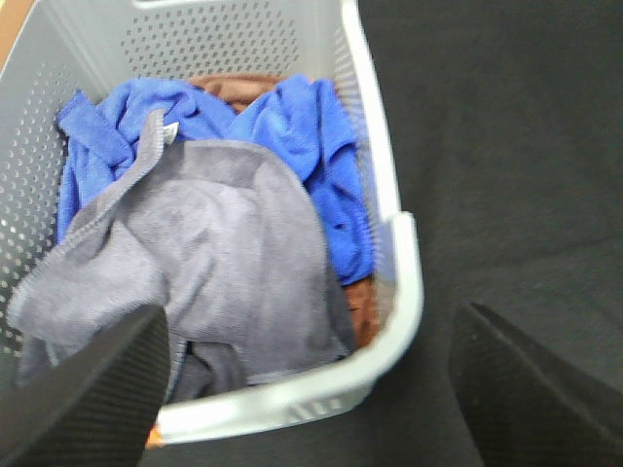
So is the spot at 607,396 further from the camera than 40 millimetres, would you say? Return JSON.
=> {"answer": true}
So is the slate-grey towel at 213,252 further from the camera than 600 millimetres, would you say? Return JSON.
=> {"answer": false}
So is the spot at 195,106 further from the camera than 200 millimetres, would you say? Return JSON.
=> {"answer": true}
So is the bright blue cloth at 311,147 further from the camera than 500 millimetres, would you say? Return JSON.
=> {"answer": false}
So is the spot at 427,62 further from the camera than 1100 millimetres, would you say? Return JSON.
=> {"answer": false}
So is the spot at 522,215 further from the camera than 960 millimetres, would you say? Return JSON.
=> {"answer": false}
